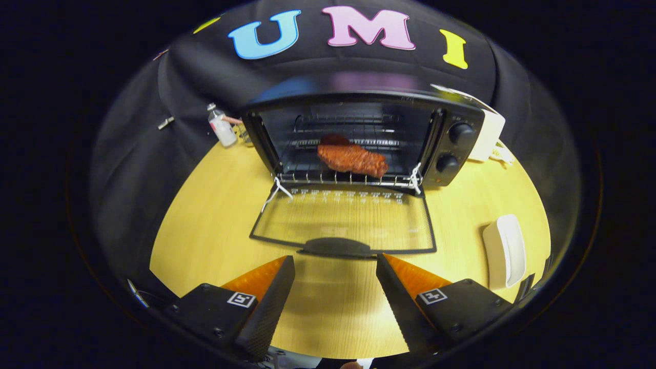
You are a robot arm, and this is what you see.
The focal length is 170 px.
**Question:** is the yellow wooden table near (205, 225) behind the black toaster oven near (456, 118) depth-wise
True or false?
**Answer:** True.

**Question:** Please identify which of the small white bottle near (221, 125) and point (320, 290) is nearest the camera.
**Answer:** Point (320, 290).

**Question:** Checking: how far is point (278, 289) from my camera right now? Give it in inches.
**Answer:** 3.6 in.

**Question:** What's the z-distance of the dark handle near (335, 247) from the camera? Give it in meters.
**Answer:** 0.211 m.

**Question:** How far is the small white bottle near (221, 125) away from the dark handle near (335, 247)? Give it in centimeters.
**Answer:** 51.5 cm.

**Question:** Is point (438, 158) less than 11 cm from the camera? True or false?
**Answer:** False.

